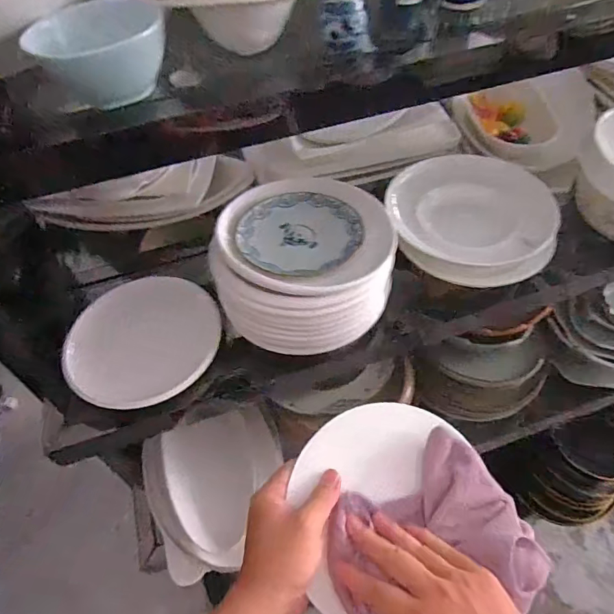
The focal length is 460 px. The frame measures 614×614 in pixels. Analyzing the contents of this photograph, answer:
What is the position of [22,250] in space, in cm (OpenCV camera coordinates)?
(-48.3, -9.7, 79.2)

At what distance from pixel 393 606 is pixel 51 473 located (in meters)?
1.605

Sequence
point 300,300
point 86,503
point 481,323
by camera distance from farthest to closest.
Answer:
point 86,503, point 481,323, point 300,300

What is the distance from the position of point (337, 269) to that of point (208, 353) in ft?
0.710

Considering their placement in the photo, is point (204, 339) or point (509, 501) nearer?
point (509, 501)

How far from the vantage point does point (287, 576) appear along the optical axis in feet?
1.180

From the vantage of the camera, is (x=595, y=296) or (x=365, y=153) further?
(x=595, y=296)

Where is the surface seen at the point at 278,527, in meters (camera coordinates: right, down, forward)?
(-0.023, 0.178, 0.374)

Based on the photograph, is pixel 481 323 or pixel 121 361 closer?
pixel 121 361

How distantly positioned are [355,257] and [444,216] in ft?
0.659

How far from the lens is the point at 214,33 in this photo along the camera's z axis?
461mm

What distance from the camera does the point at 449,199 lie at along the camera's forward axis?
72.4 centimetres

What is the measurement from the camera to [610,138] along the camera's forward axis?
2.308ft

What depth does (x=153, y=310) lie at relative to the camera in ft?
2.175

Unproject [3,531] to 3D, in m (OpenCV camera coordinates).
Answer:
(-0.952, 0.703, 1.453)

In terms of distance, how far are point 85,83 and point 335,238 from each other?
340mm

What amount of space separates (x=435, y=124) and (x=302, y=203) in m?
0.353

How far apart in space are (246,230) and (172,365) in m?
0.216

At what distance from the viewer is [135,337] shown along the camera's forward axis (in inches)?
25.78

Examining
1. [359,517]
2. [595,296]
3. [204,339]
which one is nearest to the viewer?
[359,517]

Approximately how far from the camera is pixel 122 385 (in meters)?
0.633

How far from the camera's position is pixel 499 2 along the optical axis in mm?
519

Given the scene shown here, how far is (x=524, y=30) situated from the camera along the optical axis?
530 millimetres
